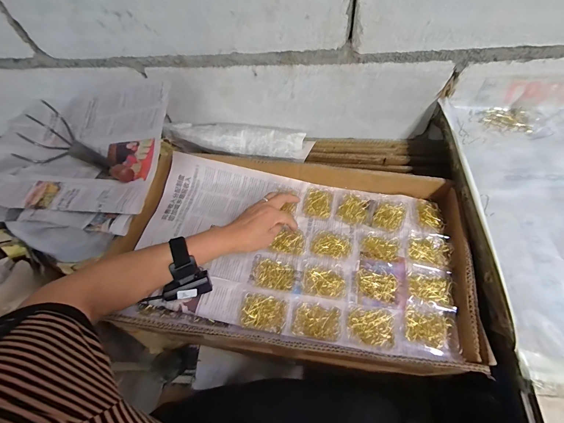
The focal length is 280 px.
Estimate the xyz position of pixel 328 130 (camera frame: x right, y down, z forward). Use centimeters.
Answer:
(11.0, -19.2, 66.5)

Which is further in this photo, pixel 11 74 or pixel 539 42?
pixel 11 74

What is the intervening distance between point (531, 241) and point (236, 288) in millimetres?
463

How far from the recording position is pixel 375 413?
525 millimetres

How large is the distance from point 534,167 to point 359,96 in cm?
33.4

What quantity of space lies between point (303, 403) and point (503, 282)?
16.58 inches

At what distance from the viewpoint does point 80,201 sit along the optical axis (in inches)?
19.22

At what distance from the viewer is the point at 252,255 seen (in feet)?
1.644

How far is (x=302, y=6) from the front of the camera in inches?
17.65

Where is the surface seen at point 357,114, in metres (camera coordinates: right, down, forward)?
(0.165, -0.213, 0.618)

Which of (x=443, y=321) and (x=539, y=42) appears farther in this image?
(x=539, y=42)

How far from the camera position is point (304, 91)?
1.916 feet

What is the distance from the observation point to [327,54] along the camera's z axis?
1.685 feet

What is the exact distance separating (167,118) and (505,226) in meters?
0.711

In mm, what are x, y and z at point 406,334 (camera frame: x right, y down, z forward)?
(184, 182, 418)

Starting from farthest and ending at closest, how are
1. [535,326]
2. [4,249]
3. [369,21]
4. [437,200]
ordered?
[4,249]
[437,200]
[369,21]
[535,326]

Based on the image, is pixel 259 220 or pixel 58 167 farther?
pixel 58 167

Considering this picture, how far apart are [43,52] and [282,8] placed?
0.481 meters

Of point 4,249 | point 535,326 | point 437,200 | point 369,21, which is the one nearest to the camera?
point 535,326

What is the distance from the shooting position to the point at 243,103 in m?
0.623

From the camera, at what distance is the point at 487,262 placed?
0.426 m

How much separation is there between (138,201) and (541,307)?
0.612 meters

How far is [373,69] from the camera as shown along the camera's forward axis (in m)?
0.526
